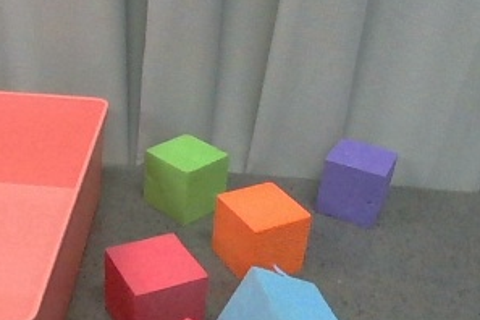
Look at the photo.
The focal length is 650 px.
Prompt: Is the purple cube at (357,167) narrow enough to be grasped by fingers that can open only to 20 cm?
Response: Yes

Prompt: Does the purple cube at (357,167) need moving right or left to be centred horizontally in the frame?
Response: left

